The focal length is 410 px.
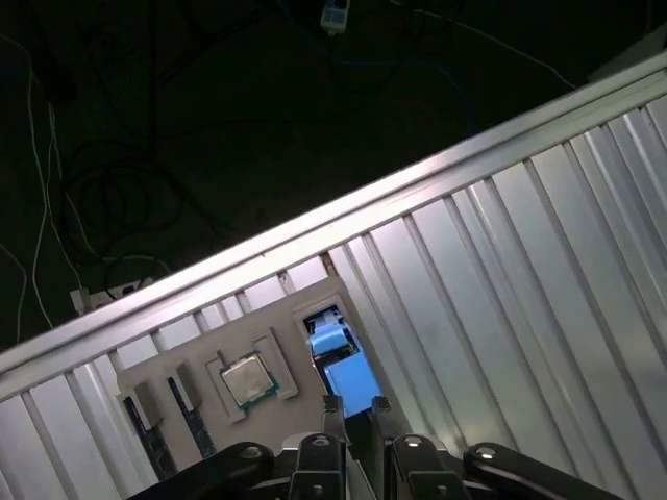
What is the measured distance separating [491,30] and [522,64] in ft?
0.449

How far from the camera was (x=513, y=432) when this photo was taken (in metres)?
0.360

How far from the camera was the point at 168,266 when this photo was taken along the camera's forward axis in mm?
1178

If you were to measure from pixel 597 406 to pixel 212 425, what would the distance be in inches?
13.30

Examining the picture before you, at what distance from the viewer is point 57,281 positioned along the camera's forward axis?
1177 mm

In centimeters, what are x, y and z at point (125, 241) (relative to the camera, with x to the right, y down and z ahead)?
(-59.7, -4.1, 117.7)

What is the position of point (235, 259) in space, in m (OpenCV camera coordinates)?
(-0.084, 0.004, 0.353)

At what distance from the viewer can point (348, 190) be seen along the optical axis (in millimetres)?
1196

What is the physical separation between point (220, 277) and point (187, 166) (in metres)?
0.926

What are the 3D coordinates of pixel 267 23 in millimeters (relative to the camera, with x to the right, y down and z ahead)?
(-191, -671, 1182)

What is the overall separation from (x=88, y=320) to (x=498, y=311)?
354mm

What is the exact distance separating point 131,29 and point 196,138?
1.185ft

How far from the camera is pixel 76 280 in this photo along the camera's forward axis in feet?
3.860

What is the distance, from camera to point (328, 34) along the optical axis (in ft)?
3.916

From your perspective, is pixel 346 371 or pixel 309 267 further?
pixel 309 267

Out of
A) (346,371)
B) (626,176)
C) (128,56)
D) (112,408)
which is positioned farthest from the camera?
(128,56)

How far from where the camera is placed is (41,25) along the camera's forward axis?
1165 millimetres

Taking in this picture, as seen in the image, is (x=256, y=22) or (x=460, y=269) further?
(x=256, y=22)

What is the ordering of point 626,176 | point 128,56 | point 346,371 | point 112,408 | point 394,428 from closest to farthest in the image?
point 394,428
point 346,371
point 112,408
point 626,176
point 128,56

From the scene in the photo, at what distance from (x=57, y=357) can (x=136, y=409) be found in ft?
0.299

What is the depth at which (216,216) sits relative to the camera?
117.9 centimetres

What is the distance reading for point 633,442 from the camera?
364 millimetres

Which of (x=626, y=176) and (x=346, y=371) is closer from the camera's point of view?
(x=346, y=371)
